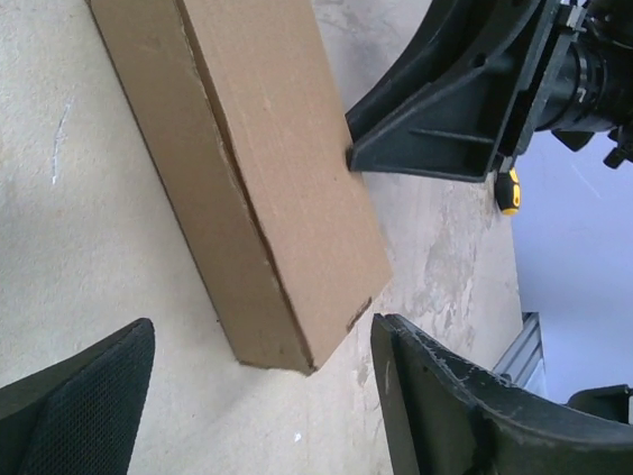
Relative to the camera, point column 503, row 449 sits at a depth of 6 cm.
The camera is separated from point column 337, row 279 by 24 cm.
Looking through the camera, point column 608, row 405 is about 46 cm away.
The distance separating point column 503, row 449 and point column 228, row 75 is roughly 17 cm.
From the viewpoint, point column 228, row 75 is farther than point column 390, row 411 by approximately 7 cm.
The distance of point column 28, row 46 from point column 390, row 411 is about 18 cm.
The depth of point column 501, row 466 is 6 cm.
Point column 608, row 405 and point column 337, row 279 sit about 37 cm from each other.
